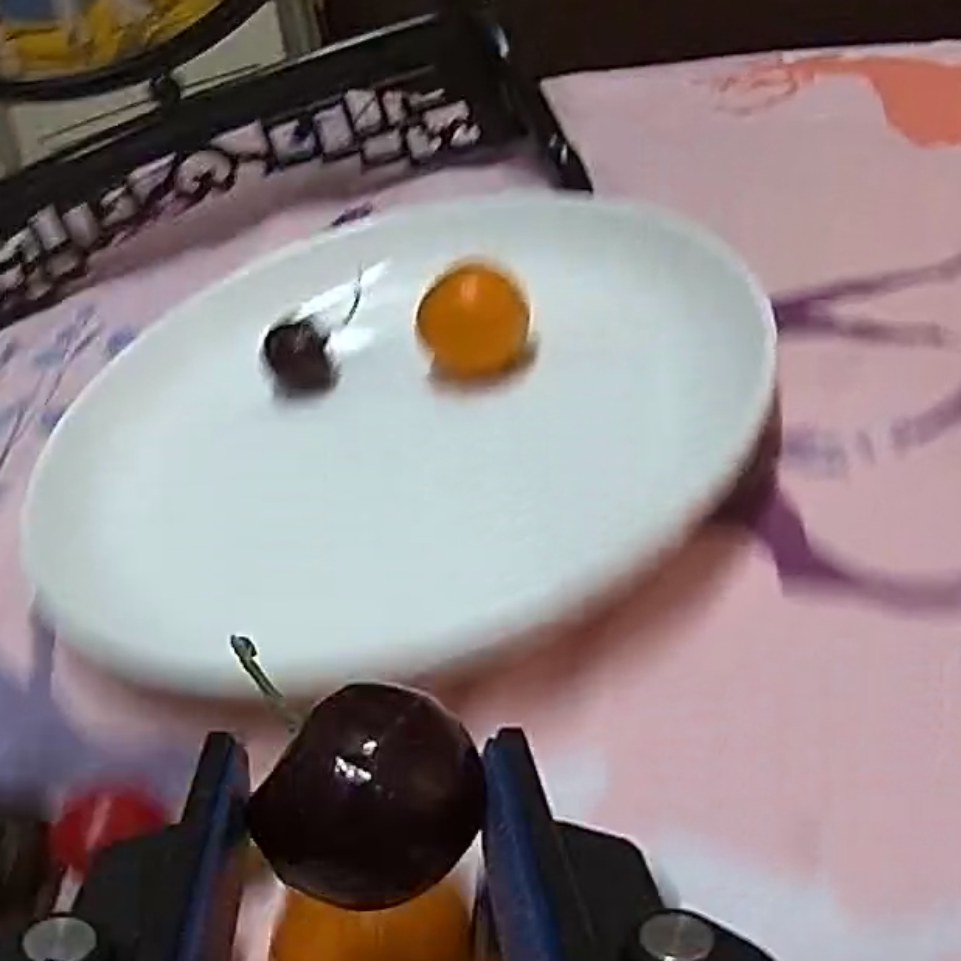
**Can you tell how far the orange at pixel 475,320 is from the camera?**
About 324 millimetres

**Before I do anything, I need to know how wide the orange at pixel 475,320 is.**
About 40 millimetres

